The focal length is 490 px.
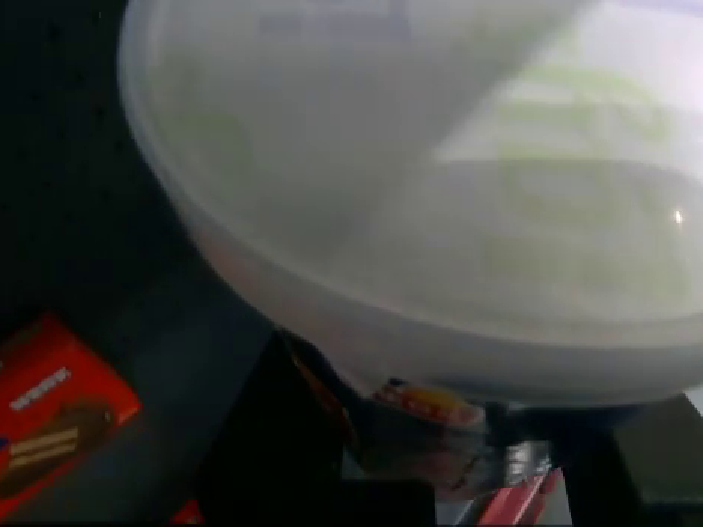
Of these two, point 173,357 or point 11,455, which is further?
point 173,357

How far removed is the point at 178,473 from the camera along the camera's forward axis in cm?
37.3

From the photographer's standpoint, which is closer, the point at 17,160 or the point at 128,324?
the point at 17,160

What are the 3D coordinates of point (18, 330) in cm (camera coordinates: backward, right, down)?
(-34.9, -21.8, 4.4)

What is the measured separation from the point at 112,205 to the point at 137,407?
155 mm

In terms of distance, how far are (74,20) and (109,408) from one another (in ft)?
0.821

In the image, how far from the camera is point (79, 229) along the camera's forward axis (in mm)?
344

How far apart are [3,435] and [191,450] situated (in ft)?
0.383

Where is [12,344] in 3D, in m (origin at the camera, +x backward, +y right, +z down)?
(-0.322, -0.204, 0.049)

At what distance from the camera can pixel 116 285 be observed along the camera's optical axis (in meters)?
0.386

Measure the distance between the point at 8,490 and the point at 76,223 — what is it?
0.588ft

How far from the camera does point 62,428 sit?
34.8 cm

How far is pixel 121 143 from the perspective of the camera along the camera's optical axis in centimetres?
33.6

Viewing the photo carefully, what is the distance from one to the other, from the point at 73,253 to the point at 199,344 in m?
0.124

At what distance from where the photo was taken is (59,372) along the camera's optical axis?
32.2 cm

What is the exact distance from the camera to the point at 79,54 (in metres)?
0.294

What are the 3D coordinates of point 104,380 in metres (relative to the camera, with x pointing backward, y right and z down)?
(-0.354, -0.166, 0.080)

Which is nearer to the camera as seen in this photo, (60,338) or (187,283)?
(60,338)

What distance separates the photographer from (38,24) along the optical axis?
274 mm

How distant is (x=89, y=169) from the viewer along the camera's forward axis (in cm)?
33.0

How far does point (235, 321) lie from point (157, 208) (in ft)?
0.385
